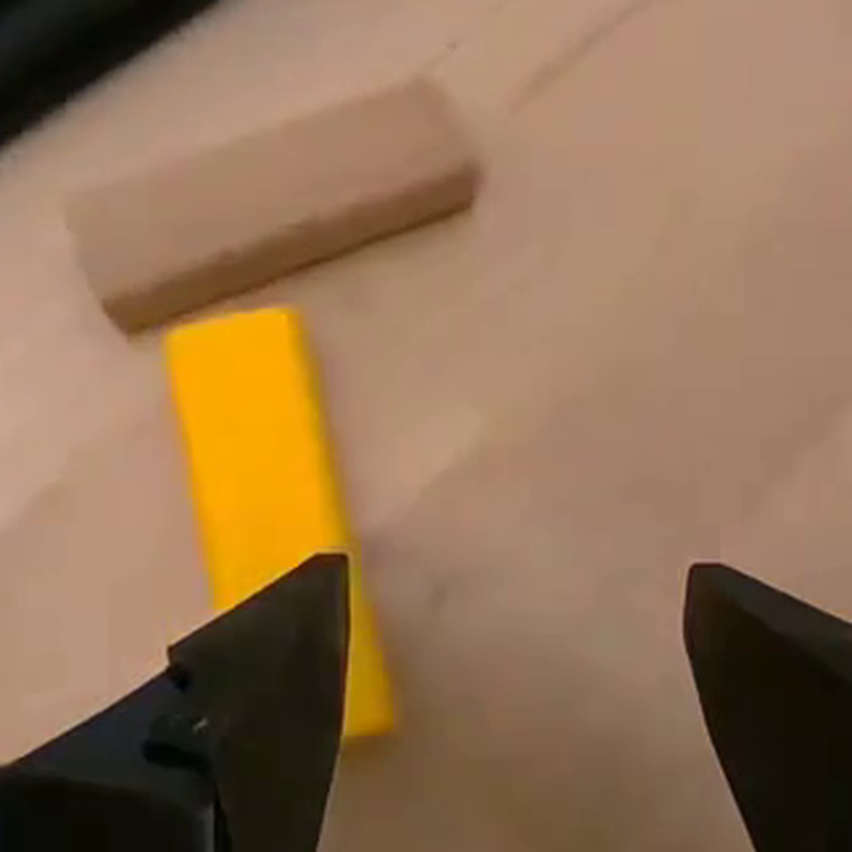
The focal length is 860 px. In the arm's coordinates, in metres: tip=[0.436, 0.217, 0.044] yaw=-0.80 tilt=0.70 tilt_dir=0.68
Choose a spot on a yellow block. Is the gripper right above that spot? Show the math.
Yellow block: at (262, 491)
Going straight down, the gripper lands at: (495, 649)
Error right in the image ≈ -0.039 m
Error up in the image ≈ 0.024 m
Image right, in the arm's axes = (cos(yaw), sin(yaw)) = (cos(-0.80), sin(-0.80)) = (0.697, -0.717)
Image up, in the arm's axes = (-sin(yaw), cos(yaw)) = (0.717, 0.697)
Move = error right * image right + error up * image up = -0.039 * (0.697, -0.717) + 0.024 * (0.717, 0.697) = (-0.010, 0.045) m
Target = tip + move = (0.436, 0.217) + (-0.010, 0.045) = (0.426, 0.262) m
Distance to move = sqrt((-0.010)^2 + 0.045^2) = 0.046 m
Lined up (within 0.02 m)? 0.046 >= 0.02, so no
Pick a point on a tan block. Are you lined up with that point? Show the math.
Tan block: at (273, 193)
Going straight down, the gripper lands at: (495, 649)
Error right in the image ≈ -0.041 m
Error up in the image ≈ 0.079 m
Image right, in the arm's axes = (cos(yaw), sin(yaw)) = (cos(-0.80), sin(-0.80)) = (0.697, -0.717)
Image up, in the arm's axes = (-sin(yaw), cos(yaw)) = (0.717, 0.697)
Move = error right * image right + error up * image up = -0.041 * (0.697, -0.717) + 0.079 * (0.717, 0.697) = (0.028, 0.084) m
Target = tip + move = (0.436, 0.217) + (0.028, 0.084) = (0.464, 0.301) m
Distance to move = sqrt(0.028^2 + 0.084^2) = 0.089 m
Lined up (within 0.02 m)? 0.089 >= 0.02, so no
